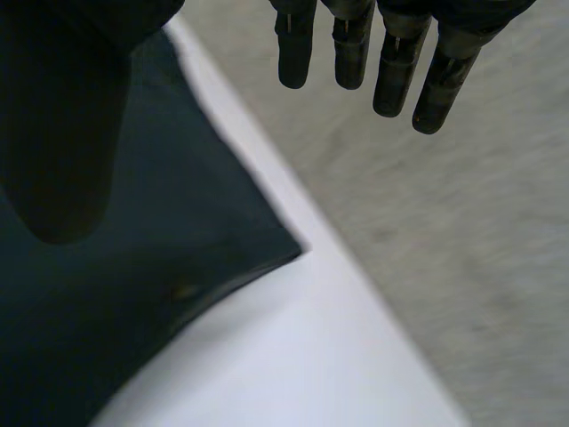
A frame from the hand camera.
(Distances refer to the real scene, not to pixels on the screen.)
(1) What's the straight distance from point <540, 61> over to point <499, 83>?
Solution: 5.4cm
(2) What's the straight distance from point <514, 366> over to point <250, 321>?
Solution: 43.4cm
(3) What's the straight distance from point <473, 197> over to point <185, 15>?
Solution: 73.0cm
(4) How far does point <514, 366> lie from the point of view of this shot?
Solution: 52.0cm
